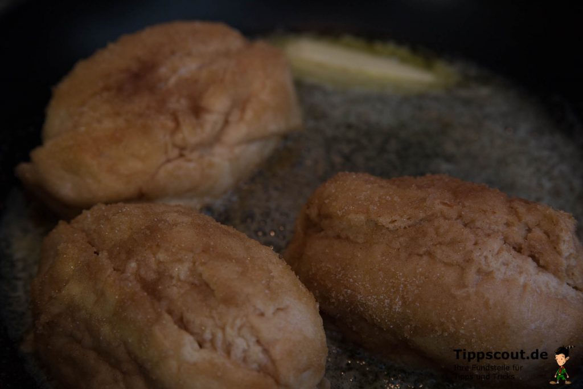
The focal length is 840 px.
Q: What is the maximum extent of the bread roll seen at column 171, row 304 in centimetres?
A: close to 7.9 centimeters
Q: The golden brown bread roll half seen at column 161, row 117, length end to end in centimetres?
A: close to 10.0 centimeters
Q: The golden brown bread roll half seen at column 161, row 117 less wide than 3 centimeters? (yes/no)
A: no
Q: What distance separates the golden brown bread roll half seen at column 161, row 117 from the camera in centimetres?
A: Around 28.4 centimeters.
Q: Quick one: depth of the bread roll seen at column 171, row 304 in centimetres?
A: 22.2 centimeters.
